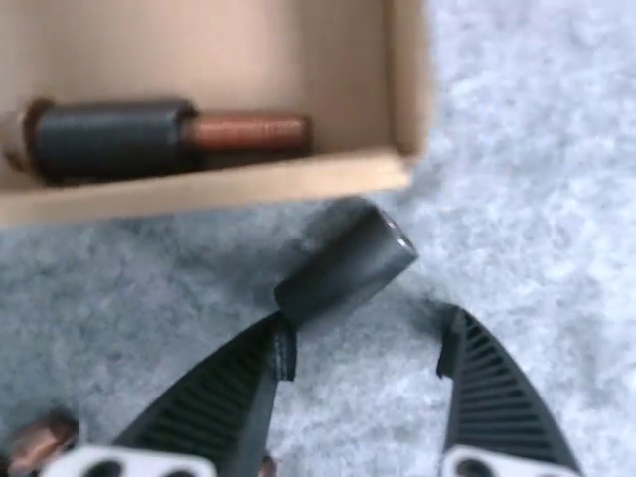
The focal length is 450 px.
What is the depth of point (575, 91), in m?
0.10
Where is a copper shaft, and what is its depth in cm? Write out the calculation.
Position in the image: (233, 131)
Endpoints: (181, 133), (310, 131)
Size in pixels = √((310 − 181)² + (133 − 131)²) = 129 px
True size ≈ 3.0 cm
Distance from the camera = focal length × true size ÷ size in pixels = 450 × 3.0 ÷ 129 = 10.5 cm
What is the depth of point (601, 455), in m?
0.12
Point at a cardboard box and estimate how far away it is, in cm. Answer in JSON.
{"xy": [343, 62], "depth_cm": 11.0}
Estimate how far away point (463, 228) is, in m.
0.11
